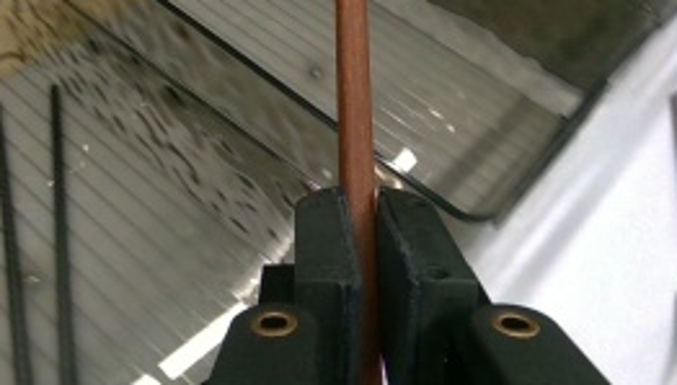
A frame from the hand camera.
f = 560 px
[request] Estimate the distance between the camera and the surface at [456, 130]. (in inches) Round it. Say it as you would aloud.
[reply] Twelve inches
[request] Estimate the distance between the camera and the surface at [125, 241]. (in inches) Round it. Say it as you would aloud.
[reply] Ten inches
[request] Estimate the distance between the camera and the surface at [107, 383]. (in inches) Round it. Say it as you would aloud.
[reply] Eight inches
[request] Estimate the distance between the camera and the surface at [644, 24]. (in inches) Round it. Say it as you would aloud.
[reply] Ten inches
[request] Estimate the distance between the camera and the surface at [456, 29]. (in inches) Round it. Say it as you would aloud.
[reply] Thirteen inches
